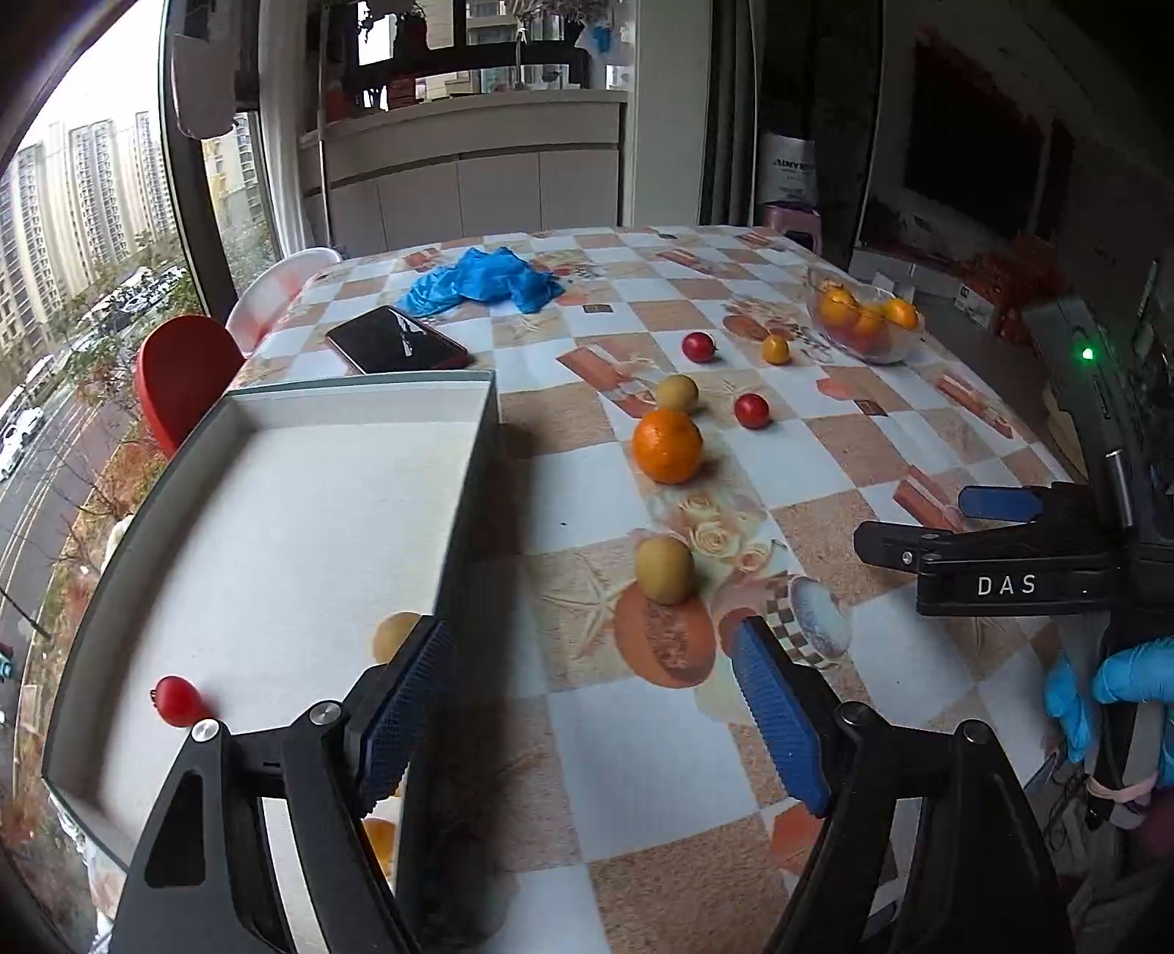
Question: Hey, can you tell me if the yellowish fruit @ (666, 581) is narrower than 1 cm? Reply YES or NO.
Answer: NO

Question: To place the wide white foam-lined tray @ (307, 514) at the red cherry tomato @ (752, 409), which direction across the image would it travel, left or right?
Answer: right

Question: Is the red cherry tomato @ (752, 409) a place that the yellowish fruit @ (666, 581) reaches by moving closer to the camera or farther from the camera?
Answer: farther

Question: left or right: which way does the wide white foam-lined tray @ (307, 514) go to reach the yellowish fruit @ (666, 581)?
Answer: right

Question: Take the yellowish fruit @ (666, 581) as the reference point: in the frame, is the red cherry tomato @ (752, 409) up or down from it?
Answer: up

